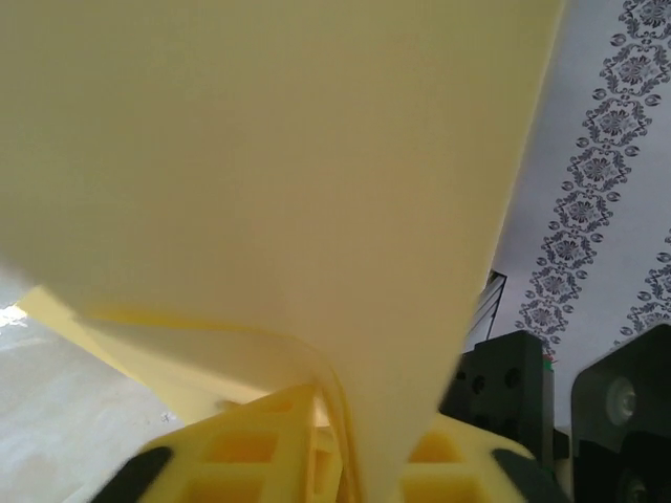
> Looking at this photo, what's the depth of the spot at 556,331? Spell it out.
Sixty-five centimetres.
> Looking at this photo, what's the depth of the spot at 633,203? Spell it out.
Fifty-three centimetres.
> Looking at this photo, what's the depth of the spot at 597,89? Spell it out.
Fifty-one centimetres.
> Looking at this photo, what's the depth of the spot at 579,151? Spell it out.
Fifty-four centimetres.
